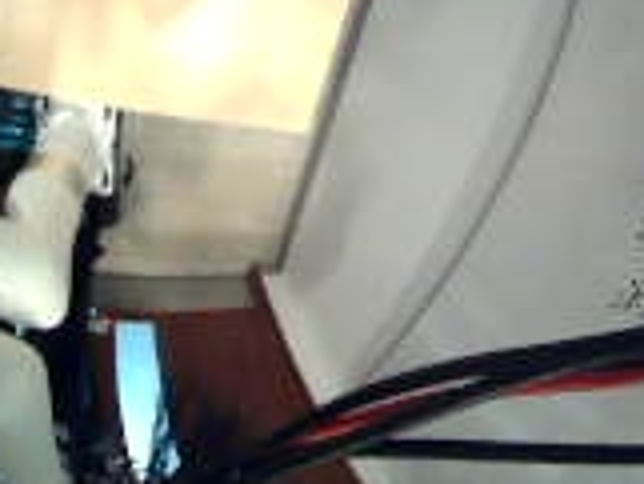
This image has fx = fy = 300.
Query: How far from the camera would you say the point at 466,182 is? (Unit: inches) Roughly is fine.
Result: Approximately 29 inches.
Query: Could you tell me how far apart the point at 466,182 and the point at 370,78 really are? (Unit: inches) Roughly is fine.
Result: Estimated: 23 inches.
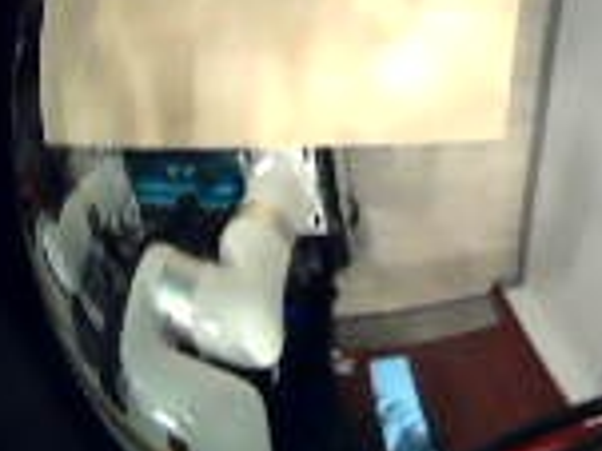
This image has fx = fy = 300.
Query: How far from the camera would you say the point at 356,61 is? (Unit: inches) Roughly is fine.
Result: Approximately 16 inches.
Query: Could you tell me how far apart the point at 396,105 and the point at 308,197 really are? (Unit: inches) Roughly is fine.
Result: Estimated: 9 inches.
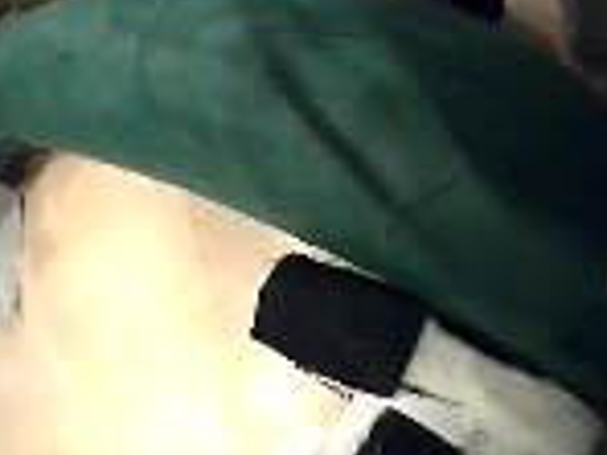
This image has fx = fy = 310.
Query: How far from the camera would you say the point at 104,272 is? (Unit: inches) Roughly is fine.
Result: Approximately 3 inches.
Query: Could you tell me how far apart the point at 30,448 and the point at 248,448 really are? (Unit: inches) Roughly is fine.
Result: Estimated: 6 inches.
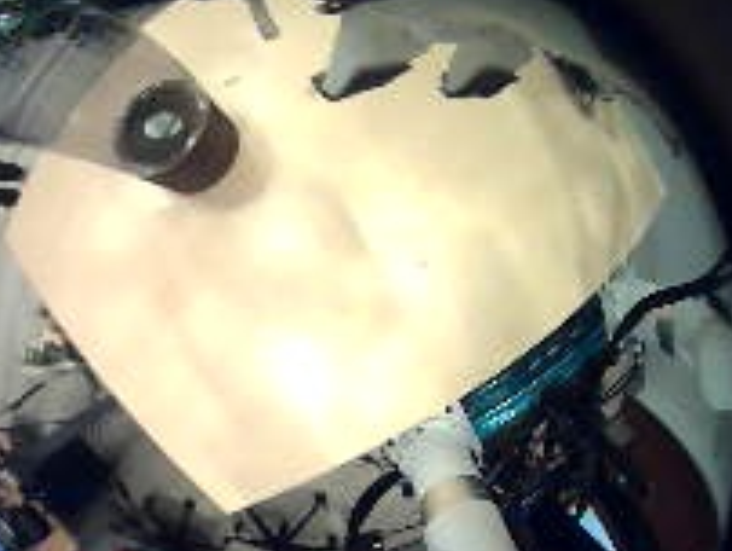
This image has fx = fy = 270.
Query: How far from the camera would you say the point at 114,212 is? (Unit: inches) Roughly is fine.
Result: Approximately 12 inches.
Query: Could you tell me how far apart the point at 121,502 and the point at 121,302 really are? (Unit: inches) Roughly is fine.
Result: Estimated: 82 inches.
